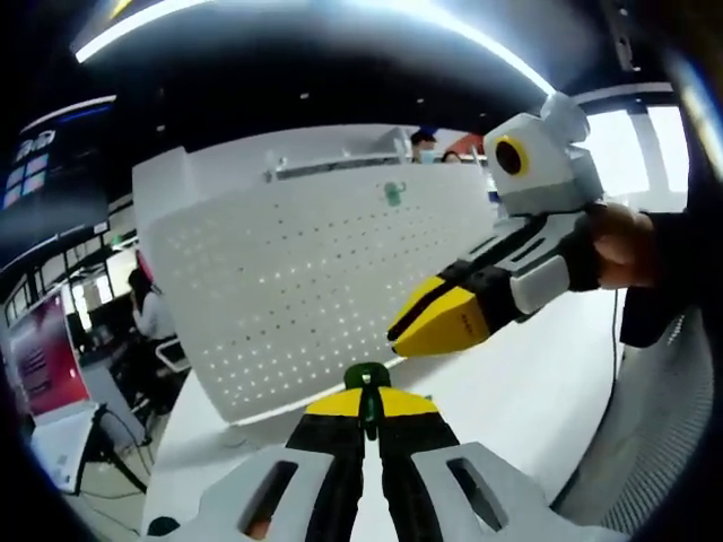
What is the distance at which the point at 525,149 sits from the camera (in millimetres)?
102

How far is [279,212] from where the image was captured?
1.115 ft

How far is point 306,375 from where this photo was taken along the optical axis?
14.82 inches

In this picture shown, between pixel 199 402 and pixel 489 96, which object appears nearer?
pixel 199 402

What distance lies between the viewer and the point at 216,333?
309mm

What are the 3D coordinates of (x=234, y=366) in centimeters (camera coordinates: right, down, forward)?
(-21.0, 14.3, 32.3)

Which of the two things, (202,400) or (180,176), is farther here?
(180,176)

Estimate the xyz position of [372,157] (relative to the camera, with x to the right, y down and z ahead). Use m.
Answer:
(0.066, -1.309, 2.412)

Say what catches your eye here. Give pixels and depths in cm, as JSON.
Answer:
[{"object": "green hook", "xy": [366, 377], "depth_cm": 11.2}, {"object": "pegboard", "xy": [305, 294], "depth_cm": 36.8}]

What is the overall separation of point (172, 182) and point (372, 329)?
2.966 m

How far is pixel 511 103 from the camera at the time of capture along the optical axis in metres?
2.682

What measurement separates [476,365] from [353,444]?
0.377 meters

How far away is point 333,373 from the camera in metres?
0.398

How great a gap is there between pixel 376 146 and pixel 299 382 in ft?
10.945

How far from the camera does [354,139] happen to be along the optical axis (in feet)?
9.427

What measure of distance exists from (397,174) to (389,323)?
0.920 ft

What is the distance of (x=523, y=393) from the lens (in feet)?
0.850

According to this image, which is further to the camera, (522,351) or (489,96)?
(489,96)
